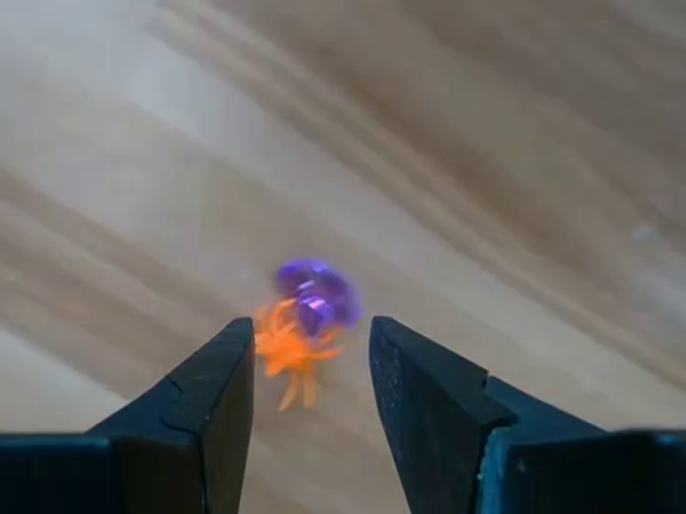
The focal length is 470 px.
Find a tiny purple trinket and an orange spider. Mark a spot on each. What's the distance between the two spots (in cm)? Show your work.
Tiny purple trinket: pixel (312, 283), depth: about 12.4 cm
Orange spider: pixel (289, 350), depth: about 13.3 cm
Gap in the image plane: about 2.1 cm
Depth gap = 13.3 - 12.4 = 0.9 cm
Total distance = sqrt(gap in the image plane^2 + depth gap^2) = sqrt(2.1^2 + 0.9^2) = 2.3 cm
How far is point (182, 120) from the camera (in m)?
0.11
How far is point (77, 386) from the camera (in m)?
0.15
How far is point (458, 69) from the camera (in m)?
0.10
